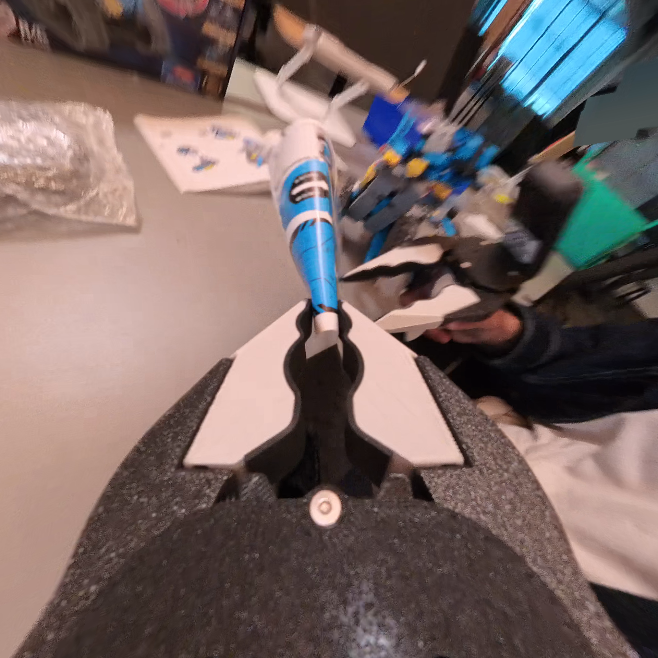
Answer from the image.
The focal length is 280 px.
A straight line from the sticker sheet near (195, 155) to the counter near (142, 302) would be 23 cm long.
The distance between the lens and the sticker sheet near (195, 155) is 35 cm.
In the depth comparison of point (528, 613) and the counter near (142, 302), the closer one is point (528, 613).
